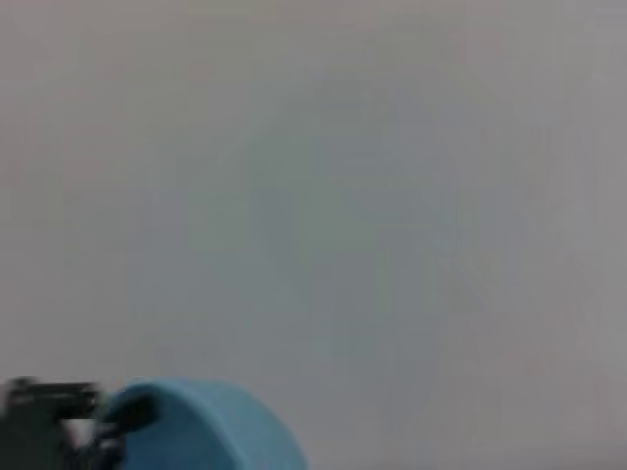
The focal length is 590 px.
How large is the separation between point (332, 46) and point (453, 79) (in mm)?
80

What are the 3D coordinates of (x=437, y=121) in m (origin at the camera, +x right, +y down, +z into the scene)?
(0.076, -0.074, 0.386)

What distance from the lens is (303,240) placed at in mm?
468

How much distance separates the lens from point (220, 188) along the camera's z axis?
18.77 inches

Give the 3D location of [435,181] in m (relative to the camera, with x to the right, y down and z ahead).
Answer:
(0.079, -0.038, 0.408)

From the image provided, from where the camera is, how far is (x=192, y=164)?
0.478m

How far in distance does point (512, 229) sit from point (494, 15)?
14.0cm

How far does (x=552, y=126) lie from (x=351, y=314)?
207 mm

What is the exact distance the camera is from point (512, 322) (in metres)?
0.429

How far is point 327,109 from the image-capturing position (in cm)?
41.0

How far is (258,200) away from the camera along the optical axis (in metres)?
0.469

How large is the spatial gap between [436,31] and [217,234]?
0.781ft

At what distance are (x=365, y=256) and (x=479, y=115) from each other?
5.42 inches

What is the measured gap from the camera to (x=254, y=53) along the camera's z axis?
40.9 centimetres

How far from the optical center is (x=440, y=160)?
0.399 metres

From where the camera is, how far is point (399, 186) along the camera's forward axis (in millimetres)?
419

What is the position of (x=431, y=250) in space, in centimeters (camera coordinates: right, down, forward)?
(8.1, 1.0, 43.3)

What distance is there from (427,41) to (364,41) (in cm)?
4.0
